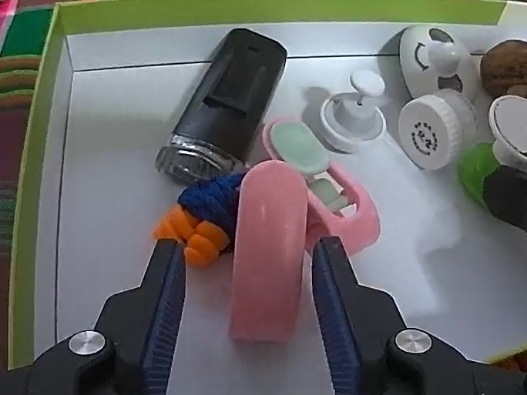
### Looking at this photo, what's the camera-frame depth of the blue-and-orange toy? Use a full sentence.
The blue-and-orange toy has a depth from the camera of 0.136 m.

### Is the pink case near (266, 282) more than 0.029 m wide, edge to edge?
no

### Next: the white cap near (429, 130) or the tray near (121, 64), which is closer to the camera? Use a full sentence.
From the camera's viewpoint, the closer of the white cap near (429, 130) and the tray near (121, 64) is the white cap.

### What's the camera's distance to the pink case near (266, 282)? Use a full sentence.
The z-distance from the camera to the pink case near (266, 282) is 0.114 m.

